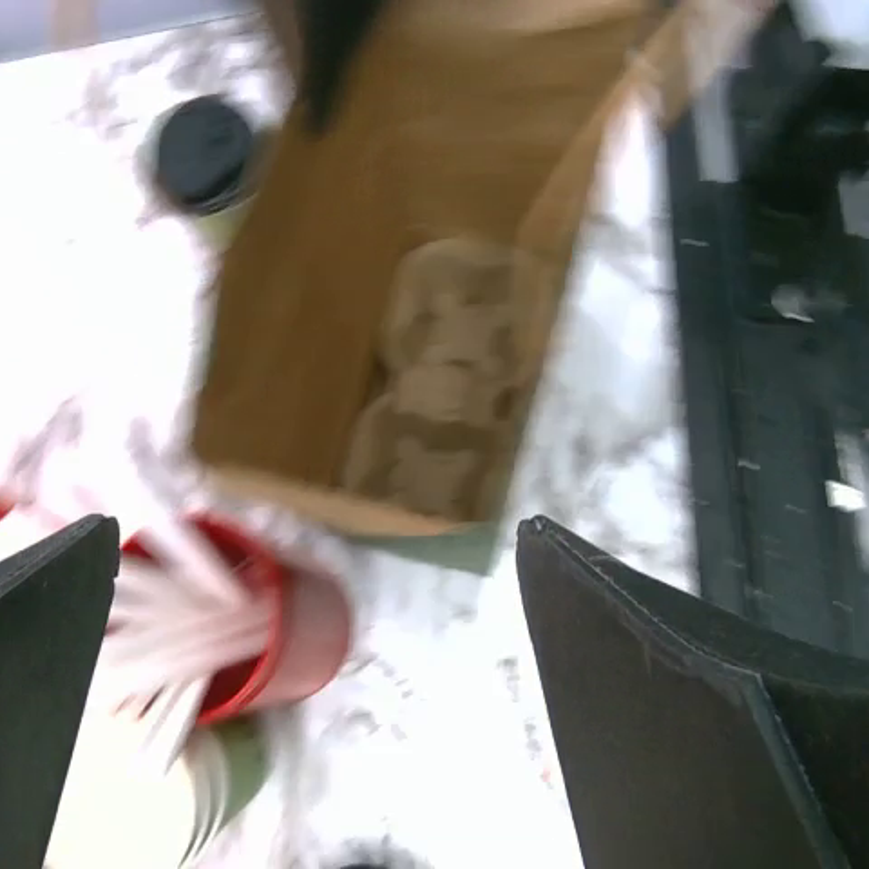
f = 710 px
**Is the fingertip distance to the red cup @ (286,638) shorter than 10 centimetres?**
No

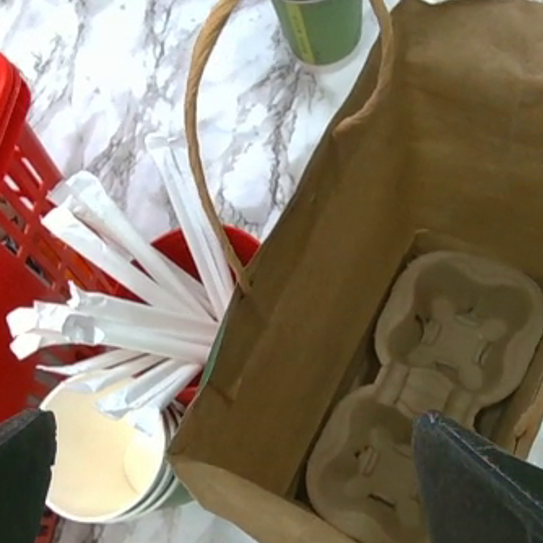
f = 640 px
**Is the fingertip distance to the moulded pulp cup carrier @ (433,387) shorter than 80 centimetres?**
Yes

